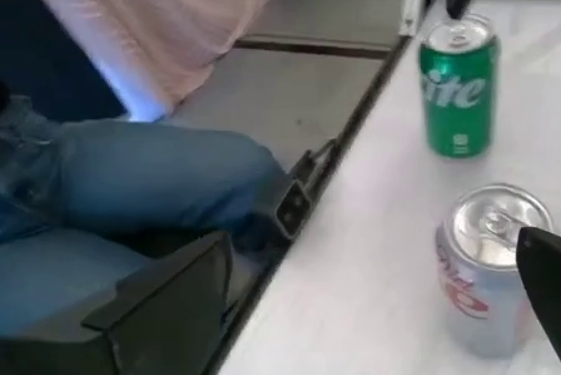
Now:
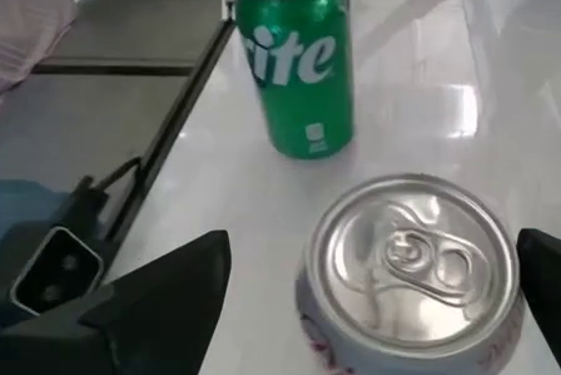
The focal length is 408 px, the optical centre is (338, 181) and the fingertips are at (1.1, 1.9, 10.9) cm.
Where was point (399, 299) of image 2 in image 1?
[487, 243]
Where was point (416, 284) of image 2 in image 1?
[497, 238]
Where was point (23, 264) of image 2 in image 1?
[280, 197]
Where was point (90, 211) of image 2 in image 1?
[307, 172]
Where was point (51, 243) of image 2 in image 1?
[292, 188]
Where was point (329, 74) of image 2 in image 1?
[477, 103]
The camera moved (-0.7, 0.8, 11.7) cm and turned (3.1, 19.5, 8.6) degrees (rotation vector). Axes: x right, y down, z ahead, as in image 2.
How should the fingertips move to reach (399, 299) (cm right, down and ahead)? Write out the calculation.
In image 1: (487, 243)
Lens distortion: too large to triangulate
Depth ≈ 10.0 cm
Right of the camera = (x − centre x) × depth / focal length = (399 − 338) × 10.0 / 408 = 1.5 cm
Down from the camera = (y − centre y) × depth / focal length = (299 − 181) × 10.0 / 408 = 2.9 cm
From the fingertips = (right, down, depth) − fingertips = (1.5, 2.9, 10.0) − (1.1, 1.9, 10.9) = (0.4, 1.0, -0.9) cm
Is that point where the fingertips would close? yes
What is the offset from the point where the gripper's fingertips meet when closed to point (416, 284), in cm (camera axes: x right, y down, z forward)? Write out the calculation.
In image 1: (497, 238)
Lens distortion: small
With the camera's turn undone = (497, 238) rotated by (-3.1, -19.5, -8.6) degrees = (360, 243)
Parallax in x = 360 − 416 = -56 px
Pixels from centre = 360 − 338 = 22 px
Depth = (focal length × move right − pixels from centre × move ahead) / parallax = (408 × (-0.7) − 22 × 11.7) / (-56) = (-285.6 − 257.4) / (-56) = -543 / (-56) = 9.7 cm
Right of the camera = (x − centre x) × depth / focal length = (416 − 338) × 9.7 / 408 = 1.9 cm
Down from the camera = (y − centre y) × depth / focal length = (284 − 181) × 9.7 / 408 = 2.4 cm
From the fingertips = (right, down, depth) − fingertips = (1.9, 2.4, 9.7) − (1.1, 1.9, 10.9) = (0.8, 0.5, -1.2) cm
Is that point where the fingertips would close? yes
